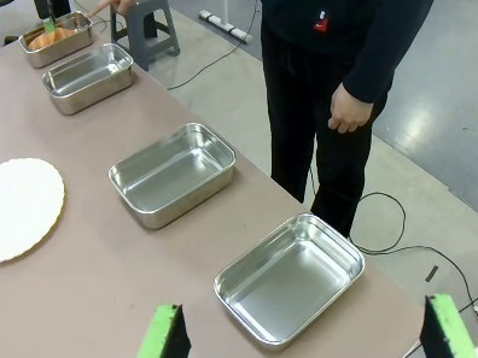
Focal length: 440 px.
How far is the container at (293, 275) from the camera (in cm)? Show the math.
Physical span ≈ 18.3 cm
Opposite edges: (240, 322), (336, 232)
Apparent span = sqrt((336 - 240)^2 + (322 - 232)^2) = 132 px
Depth = focal length * physical span / apparent span = 440 * 18.3 / 132 = 61.0 cm
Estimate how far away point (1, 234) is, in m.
0.615
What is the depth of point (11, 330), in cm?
52.3
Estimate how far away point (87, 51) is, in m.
0.972
